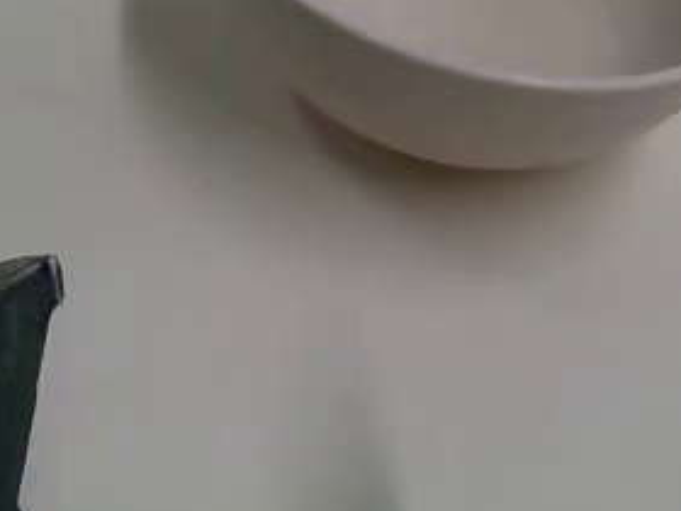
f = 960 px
Measured from the camera, the surface at (429,390) is 7.6 in away.
Measured from the camera, the surface at (553,281) is 8.3 in away.
Measured from the camera, the surface at (550,392) is 7.6 in away.
Measured from the camera, the surface at (159,422) is 7.2 in away.
Measured from the camera, the surface at (446,195) is 8.8 in away.
